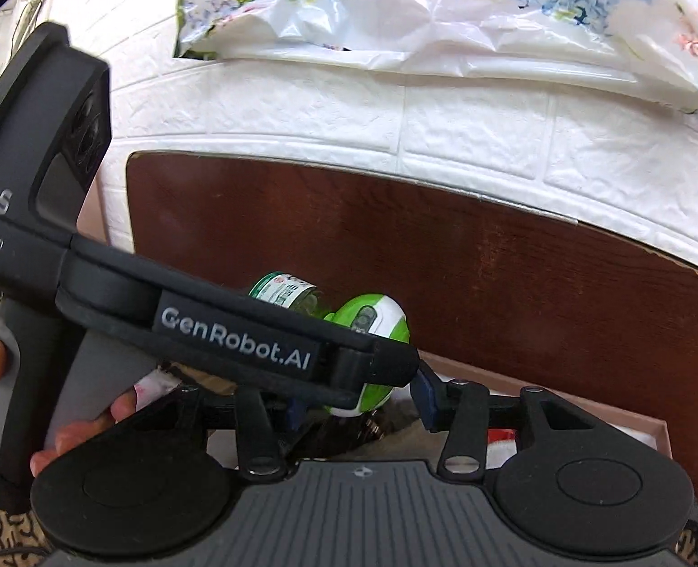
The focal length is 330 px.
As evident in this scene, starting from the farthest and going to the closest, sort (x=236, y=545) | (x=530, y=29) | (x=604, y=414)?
(x=604, y=414)
(x=530, y=29)
(x=236, y=545)

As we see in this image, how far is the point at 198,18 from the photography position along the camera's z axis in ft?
0.659

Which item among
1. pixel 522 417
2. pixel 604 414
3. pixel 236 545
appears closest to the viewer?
pixel 236 545

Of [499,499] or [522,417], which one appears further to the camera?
[522,417]

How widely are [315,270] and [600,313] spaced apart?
214 millimetres

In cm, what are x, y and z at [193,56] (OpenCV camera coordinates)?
(-14.7, -21.1, 23.9)

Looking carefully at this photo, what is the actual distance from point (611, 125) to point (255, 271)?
0.313 m

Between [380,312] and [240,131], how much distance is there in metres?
0.239

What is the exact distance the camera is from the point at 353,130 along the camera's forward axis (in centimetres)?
23.7

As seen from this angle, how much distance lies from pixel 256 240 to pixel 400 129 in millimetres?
155

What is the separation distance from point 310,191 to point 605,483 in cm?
24.4

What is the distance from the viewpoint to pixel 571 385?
0.196m

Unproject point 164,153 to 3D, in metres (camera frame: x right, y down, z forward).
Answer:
(-0.207, -0.146, 0.319)

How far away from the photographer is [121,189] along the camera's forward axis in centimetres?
42.0

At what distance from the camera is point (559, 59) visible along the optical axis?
0.448ft

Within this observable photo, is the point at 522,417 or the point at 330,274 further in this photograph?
the point at 330,274

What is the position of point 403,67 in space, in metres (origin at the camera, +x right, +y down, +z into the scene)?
(0.033, -0.137, 0.181)

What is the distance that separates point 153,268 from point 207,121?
0.954 feet

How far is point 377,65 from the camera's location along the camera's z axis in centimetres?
18.8

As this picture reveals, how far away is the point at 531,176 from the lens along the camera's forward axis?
0.194m

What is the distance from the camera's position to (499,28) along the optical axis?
0.460ft

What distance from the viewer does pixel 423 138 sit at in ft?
0.714

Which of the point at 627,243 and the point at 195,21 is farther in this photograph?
the point at 195,21
